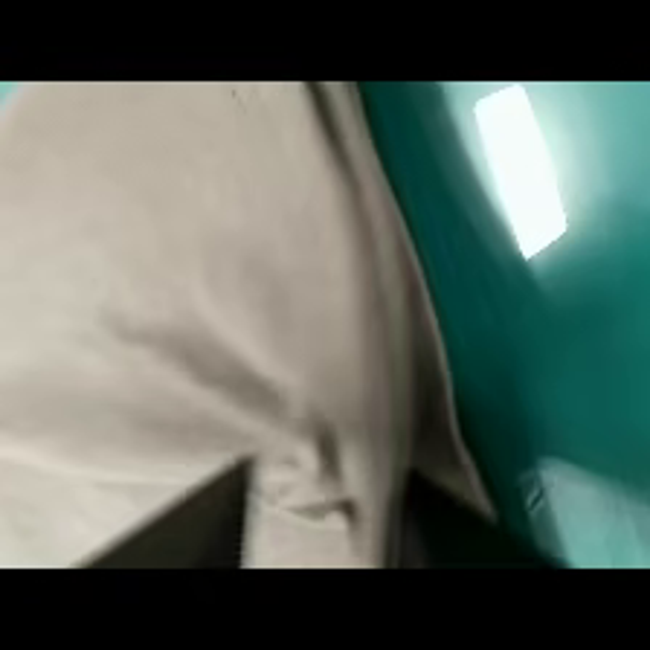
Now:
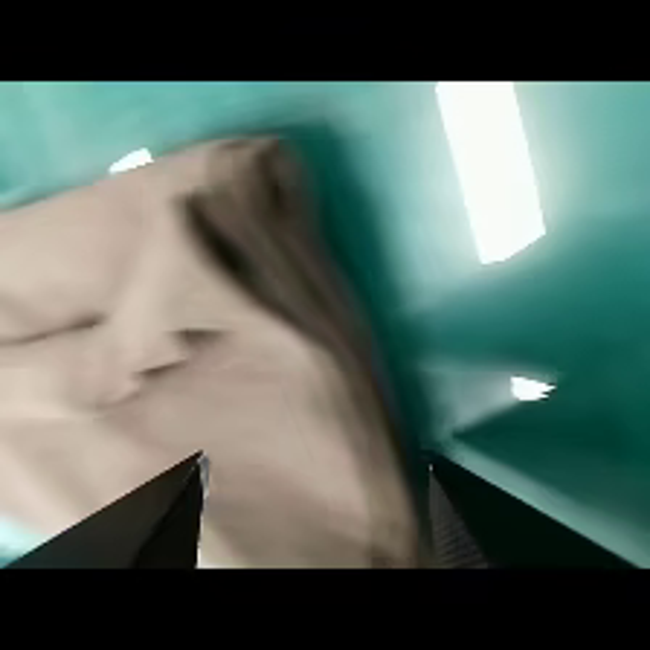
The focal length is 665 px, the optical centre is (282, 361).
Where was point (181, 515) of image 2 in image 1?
on the gripper
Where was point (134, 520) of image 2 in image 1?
on the gripper
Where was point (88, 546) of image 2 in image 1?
on the gripper
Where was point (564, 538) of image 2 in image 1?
on the gripper
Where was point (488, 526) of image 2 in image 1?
on the gripper
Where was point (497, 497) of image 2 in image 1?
on the gripper
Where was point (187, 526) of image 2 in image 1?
on the gripper
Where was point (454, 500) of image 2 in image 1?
on the gripper
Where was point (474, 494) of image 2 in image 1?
on the gripper
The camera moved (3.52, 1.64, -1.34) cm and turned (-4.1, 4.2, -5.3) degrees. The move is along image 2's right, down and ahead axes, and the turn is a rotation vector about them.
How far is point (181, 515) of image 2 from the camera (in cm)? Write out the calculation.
Same point in image 1: it moves with the camera, so can't triangulate
Estimated depth ≈ 16.9 cm
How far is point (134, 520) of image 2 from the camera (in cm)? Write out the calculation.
Same point in image 1: it moves with the camera, so can't triangulate
Estimated depth ≈ 14.8 cm
